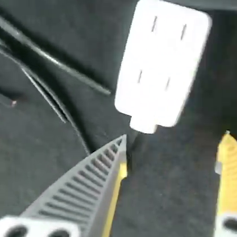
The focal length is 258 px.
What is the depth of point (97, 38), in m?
0.13
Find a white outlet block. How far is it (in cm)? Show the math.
Location: (163, 70)
Edge pixels: (140, 132), (176, 4)
Span in the image = √((176 − 140)² + (132 − 4)²) = 133 px
Actual span ≈ 6.1 cm
Depth = focal length × actual span / span in the image = 258 × 6.1 / 133 = 11.8 cm
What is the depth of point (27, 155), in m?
0.16
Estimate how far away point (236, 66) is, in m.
0.12
